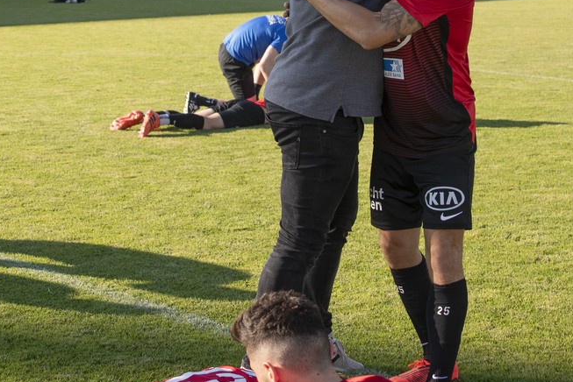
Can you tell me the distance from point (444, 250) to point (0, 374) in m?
2.04

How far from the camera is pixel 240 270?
20.9 feet

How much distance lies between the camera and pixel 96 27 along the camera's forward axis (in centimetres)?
2383

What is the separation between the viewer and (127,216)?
7.67 meters

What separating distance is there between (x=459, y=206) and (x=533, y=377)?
998 millimetres

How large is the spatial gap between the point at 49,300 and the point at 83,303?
0.65 feet

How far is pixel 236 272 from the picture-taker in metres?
6.31

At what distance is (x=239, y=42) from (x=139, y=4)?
21359 mm

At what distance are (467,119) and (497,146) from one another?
5981 mm

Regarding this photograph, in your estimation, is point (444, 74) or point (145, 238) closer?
point (444, 74)

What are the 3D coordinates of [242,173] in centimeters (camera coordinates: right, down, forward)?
(-36, -14, 910)

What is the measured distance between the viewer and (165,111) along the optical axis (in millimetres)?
11104

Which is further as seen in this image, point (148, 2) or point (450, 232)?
point (148, 2)

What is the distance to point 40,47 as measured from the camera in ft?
64.3

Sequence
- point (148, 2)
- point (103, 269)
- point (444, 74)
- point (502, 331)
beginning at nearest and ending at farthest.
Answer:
point (444, 74)
point (502, 331)
point (103, 269)
point (148, 2)

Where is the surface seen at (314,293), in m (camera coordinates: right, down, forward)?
(0.12, 0.44, 4.61)

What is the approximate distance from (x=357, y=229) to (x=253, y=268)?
116 cm

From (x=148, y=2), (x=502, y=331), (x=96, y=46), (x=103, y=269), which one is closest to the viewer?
(x=502, y=331)

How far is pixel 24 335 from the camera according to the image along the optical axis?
536 cm

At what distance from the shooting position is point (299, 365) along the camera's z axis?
2.84 meters

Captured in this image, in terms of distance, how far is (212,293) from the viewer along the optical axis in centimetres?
595

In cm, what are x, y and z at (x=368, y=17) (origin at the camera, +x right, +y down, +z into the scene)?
(29, -62, 395)

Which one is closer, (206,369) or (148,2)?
(206,369)
